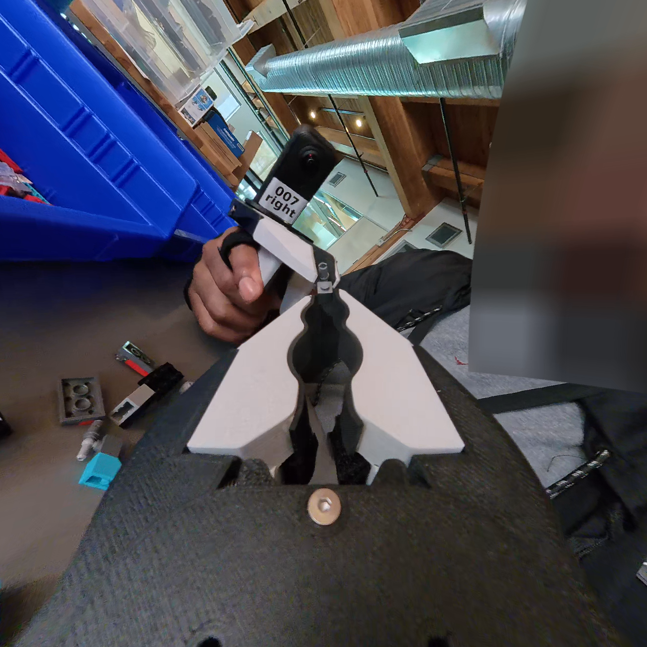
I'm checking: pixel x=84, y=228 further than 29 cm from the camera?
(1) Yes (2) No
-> (2) No
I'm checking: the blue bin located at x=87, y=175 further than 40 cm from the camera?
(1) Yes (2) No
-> (2) No
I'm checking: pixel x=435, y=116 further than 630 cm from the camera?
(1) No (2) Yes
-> (1) No
